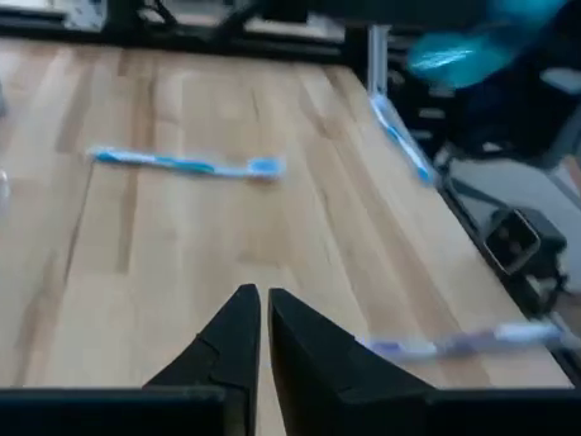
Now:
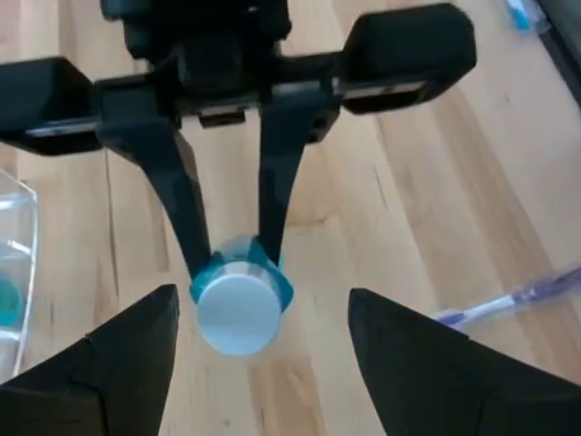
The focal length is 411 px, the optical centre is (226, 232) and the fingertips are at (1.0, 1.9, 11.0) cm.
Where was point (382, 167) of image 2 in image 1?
[329, 240]
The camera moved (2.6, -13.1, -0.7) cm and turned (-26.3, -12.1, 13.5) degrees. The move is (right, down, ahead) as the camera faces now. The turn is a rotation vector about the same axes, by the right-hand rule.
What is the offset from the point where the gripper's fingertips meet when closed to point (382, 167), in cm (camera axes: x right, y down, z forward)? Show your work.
In image 1: (329, 240)
Lens distortion: small
Without the rotation = (329, 240) rotated by (26.3, 12.1, -13.5) degrees = (422, -12)
Parallax in y = -12 - 167 = -179 px
Pixels from centre = -12 - 232 = -244 px
Depth = (focal length * move down - pixels from centre * move ahead) / parallax = (411 * (-13.1) - (-244) * (-0.7)) / (-179) = (-5384.1 - 170.8) / (-179) = -5554.9 / (-179) = 31.0 cm
Right of the camera = (x - centre x) * depth / focal length = (382 - 226) * 31.0 / 411 = 11.8 cm
Down from the camera = (y - centre y) * depth / focal length = (167 - 232) * 31.0 / 411 = -4.9 cm
Offset = (right, down, depth) - fingertips = (11.8, -4.9, 31.0) - (1.0, 1.9, 11.0) = (10.8, -6.8, 20.0) cm
Is that point where the fingertips would close? no
